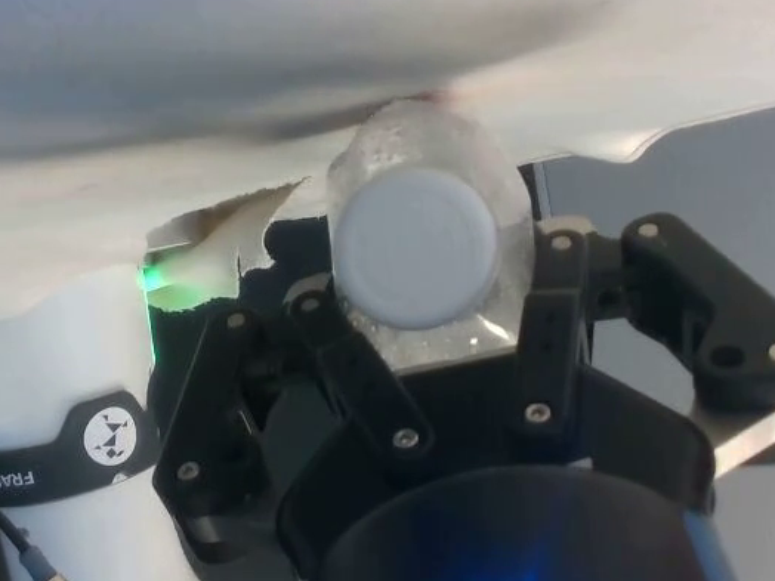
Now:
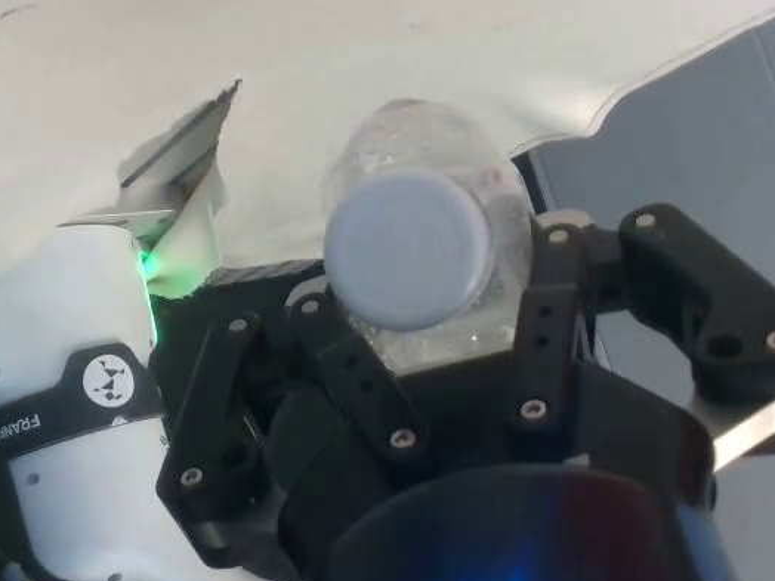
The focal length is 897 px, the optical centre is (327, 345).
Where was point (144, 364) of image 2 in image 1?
[144, 404]
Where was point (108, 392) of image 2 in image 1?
[110, 449]
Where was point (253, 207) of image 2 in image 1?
hidden
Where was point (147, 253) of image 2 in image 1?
[149, 266]
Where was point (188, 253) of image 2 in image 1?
[198, 280]
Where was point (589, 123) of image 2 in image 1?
[630, 153]
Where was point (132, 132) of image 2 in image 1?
[172, 211]
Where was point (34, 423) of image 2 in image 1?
[28, 480]
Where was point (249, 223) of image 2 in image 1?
hidden
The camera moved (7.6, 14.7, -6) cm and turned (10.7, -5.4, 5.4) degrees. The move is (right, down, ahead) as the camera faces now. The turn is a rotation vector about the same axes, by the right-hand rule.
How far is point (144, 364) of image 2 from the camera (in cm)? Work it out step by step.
In image 1: (144, 404)
Lens distortion: small
Corrected for the turn = (144, 404) rotated by (-10.7, 5.4, -5.4) degrees = (241, 588)
Disparity in y = 588 - 364 = 224 px
Pixels from centre = 588 - 345 = 243 px
Depth = (focal length * move down - pixels from centre * move ahead) / disparity = (897 * 14.7 - 243 * (-6)) / 224 = (13185.9 - (-1458)) / 224 = 14643.9 / 224 = 65.4 cm
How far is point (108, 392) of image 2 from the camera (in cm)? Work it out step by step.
In image 1: (110, 449)
Lens distortion: small
Corrected for the turn = (110, 449) rotated by (-10.7, 5.4, -5.4) degrees = (210, 638)
Disparity in y = 638 - 392 = 246 px
Pixels from centre = 638 - 345 = 293 px
Depth = (focal length * move down - pixels from centre * move ahead) / disparity = (897 * 14.7 - 293 * (-6)) / 246 = (13185.9 - (-1758)) / 246 = 14943.9 / 246 = 60.7 cm
